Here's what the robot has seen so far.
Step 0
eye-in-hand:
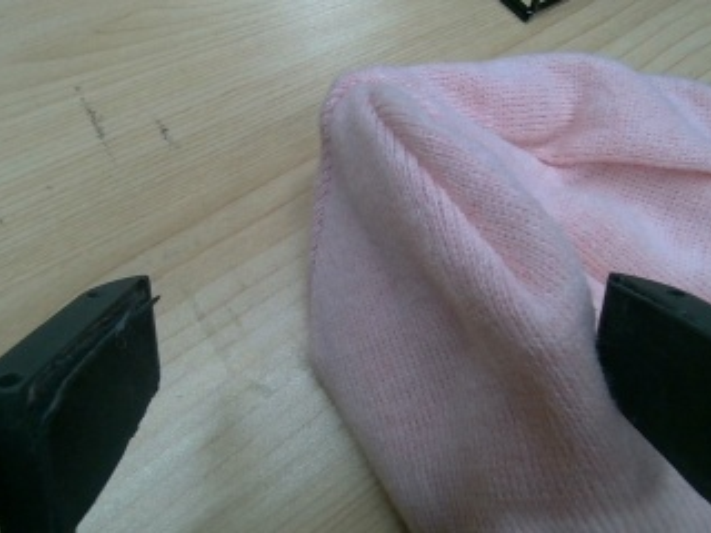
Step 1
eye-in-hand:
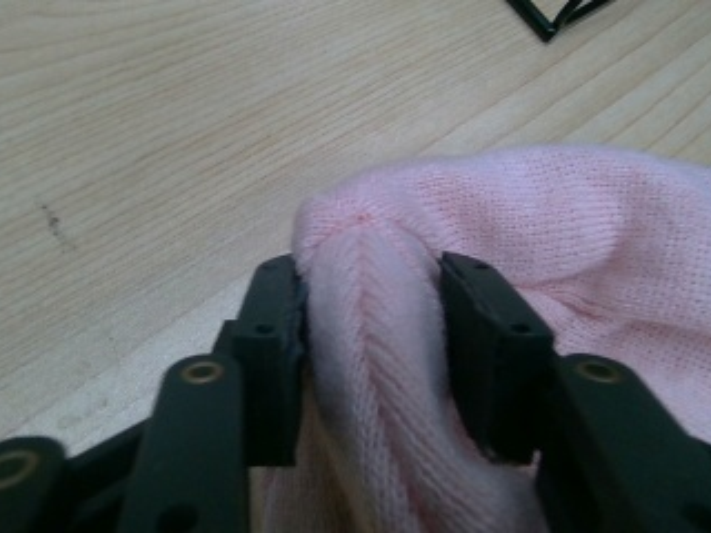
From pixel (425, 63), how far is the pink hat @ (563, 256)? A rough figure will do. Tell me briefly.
I'd say 8 centimeters.
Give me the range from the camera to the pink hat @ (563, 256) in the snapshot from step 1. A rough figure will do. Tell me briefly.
Around 11 centimeters.
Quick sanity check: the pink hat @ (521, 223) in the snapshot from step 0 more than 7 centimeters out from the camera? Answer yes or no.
yes
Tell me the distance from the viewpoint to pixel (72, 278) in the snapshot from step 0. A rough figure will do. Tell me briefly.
15 centimeters, roughly.
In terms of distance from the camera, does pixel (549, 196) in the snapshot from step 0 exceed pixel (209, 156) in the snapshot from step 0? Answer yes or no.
no
